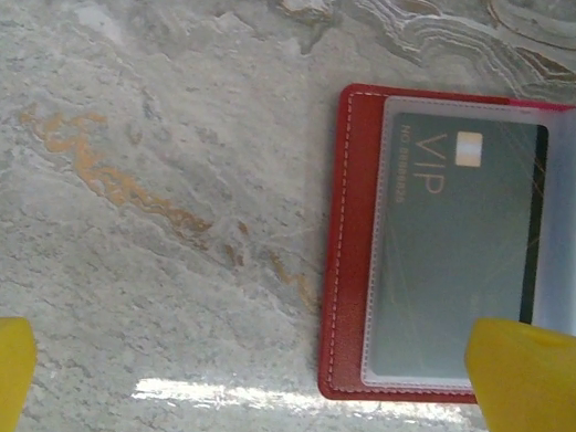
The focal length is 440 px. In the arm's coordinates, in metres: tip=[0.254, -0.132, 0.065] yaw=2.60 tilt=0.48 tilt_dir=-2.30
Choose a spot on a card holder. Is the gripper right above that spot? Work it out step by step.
Card holder: at (341, 245)
Where the gripper would land: (235, 288)
Offset right in the image: about 0.034 m
Offset up in the image: about 0.015 m
Image right, in the arm's axes = (cos(yaw), sin(yaw)) = (cos(2.60), sin(2.60)) = (-0.857, 0.516)
Image up, in the arm's axes = (-sin(yaw), cos(yaw)) = (-0.516, -0.857)
Move = offset right * image right + offset up * image up = 0.034 * (-0.857, 0.516) + 0.015 * (-0.516, -0.857) = (-0.037, 0.005) m
New position = tip + move = (0.254, -0.132) + (-0.037, 0.005) = (0.217, -0.127) m
Length of the move = sqrt((-0.037)^2 + 0.005^2) = 0.037 m
Lined up (within 0.02 m)? 0.037 >= 0.02, so no
